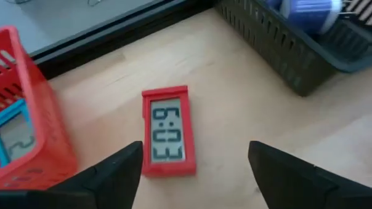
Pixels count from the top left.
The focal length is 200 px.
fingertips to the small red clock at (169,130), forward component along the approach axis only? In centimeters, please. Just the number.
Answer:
2.7
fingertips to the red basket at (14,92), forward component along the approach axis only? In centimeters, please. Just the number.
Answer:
6.2
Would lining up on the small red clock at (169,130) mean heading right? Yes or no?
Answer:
No.
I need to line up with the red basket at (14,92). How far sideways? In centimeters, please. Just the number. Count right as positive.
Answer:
-14.3
